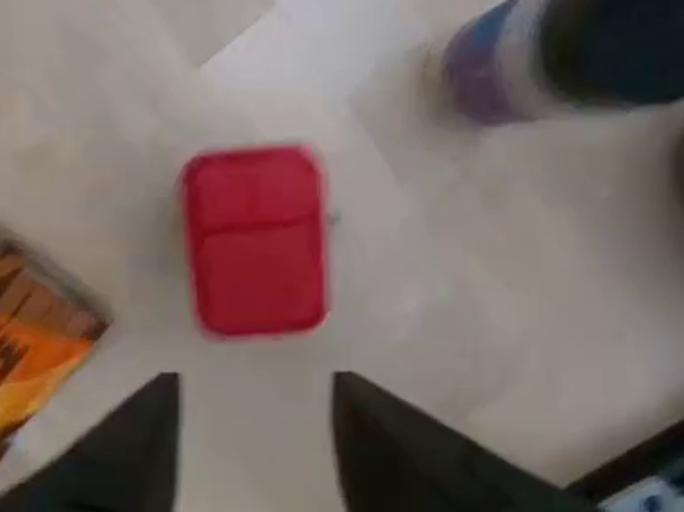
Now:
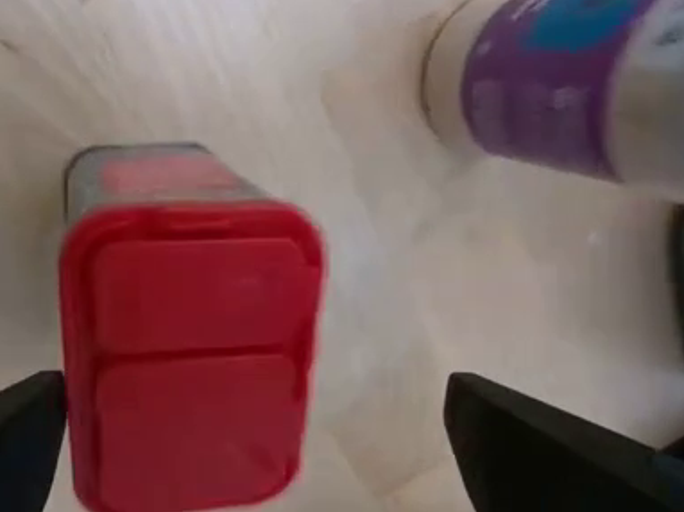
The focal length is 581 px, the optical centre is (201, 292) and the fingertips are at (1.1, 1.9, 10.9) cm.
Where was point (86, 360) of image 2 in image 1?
[196, 232]
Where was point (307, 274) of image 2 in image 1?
[311, 178]
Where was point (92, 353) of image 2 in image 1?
[198, 228]
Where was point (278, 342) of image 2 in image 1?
[297, 218]
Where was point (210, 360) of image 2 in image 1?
[261, 230]
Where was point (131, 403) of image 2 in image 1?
[221, 257]
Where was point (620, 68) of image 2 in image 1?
[496, 48]
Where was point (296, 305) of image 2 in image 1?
[306, 195]
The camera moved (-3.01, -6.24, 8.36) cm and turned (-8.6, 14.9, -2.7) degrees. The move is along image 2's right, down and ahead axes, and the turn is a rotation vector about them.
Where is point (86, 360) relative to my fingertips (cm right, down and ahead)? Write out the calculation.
Same point in image 1: (196, 232)
Lens distortion: small
With the camera's turn undone = (196, 232) rotated by (8.6, -14.9, 2.7) degrees = (44, 133)
Parallax in y = 133 − 360 = -227 px
Pixels from centre = 133 − 292 = -159 px
Depth = (focal length × move down − pixels from centre × move ahead) / parallax = (581 × (-6.24) − (-159) × 8.36) / (-227) = (-3625.44 − (-1329.24)) / (-227) = -2296.2 / (-227) = 10.1 cm
Right of the camera = (x − centre x) × depth / focal length = (86 − 201) × 10.1 / 581 = -2.0 cm
Down from the camera = (y − centre y) × depth / focal length = (360 − 292) × 10.1 / 581 = 1.2 cm
Offset = (right, down, depth) − fingertips = (-2.0, 1.2, 10.1) − (1.1, 1.9, 10.9) = (-3.1, -0.7, -0.8) cm
Between the fingers? maybe
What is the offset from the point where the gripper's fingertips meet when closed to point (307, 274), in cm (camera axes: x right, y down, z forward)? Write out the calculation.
Same point in image 1: (311, 178)
Lens distortion: small
With the camera's turn undone = (311, 178) rotated by (8.6, -14.9, 2.7) degrees = (167, 88)
Parallax in y = 88 − 274 = -186 px
Pixels from centre = 88 − 292 = -204 px
Depth = (focal length × move down − pixels from centre × move ahead) / parallax = (581 × (-6.24) − (-204) × 8.36) / (-186) = (-3625.44 − (-1705.44)) / (-186) = -1920 / (-186) = 10.3 cm
Right of the camera = (x − centre x) × depth / focal length = (307 − 201) × 10.3 / 581 = 1.9 cm
Down from the camera = (y − centre y) × depth / focal length = (274 − 292) × 10.3 / 581 = -0.3 cm
Offset = (right, down, depth) − fingertips = (1.9, -0.3, 10.3) − (1.1, 1.9, 10.9) = (0.8, -2.2, -0.6) cm
Between the fingers? no
